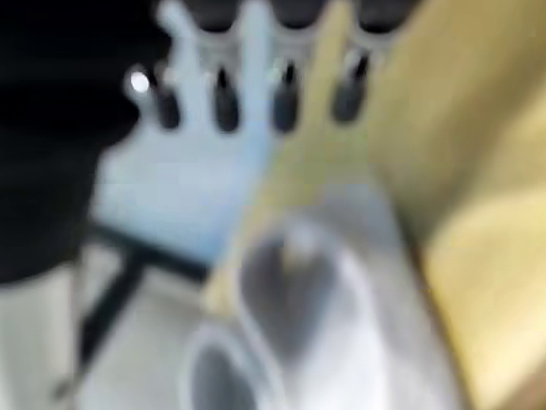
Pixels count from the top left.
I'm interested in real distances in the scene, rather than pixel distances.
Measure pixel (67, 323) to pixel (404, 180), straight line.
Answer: approximately 117 mm
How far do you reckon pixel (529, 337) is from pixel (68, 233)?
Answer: approximately 106 mm
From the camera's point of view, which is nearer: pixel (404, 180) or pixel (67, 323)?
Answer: pixel (67, 323)
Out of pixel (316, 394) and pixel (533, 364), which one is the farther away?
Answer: pixel (316, 394)
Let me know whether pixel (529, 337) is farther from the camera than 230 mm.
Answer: no
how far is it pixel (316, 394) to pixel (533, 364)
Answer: approximately 65 mm
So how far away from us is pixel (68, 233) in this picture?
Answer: approximately 79 mm
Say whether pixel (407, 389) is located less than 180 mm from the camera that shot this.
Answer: yes
